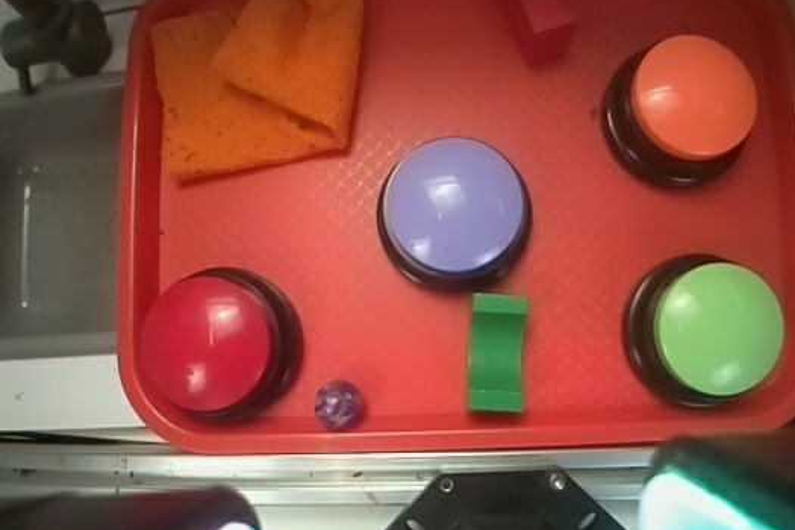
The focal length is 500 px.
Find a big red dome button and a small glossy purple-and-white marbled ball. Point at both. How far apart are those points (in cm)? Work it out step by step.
Big red dome button: at (209, 342), depth ≈ 24.8 cm
Small glossy purple-and-white marbled ball: at (336, 405), depth ≈ 26.0 cm
Offset across the image ≈ 7.0 cm
Depth offset = 26.0 - 24.8 = 1.2 cm
Distance = √(offset across the image² + depth offset²) = √(7.0² + 1.2²) = 7.1 cm
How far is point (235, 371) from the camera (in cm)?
25.1
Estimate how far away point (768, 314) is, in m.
0.26
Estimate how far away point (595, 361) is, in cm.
28.5
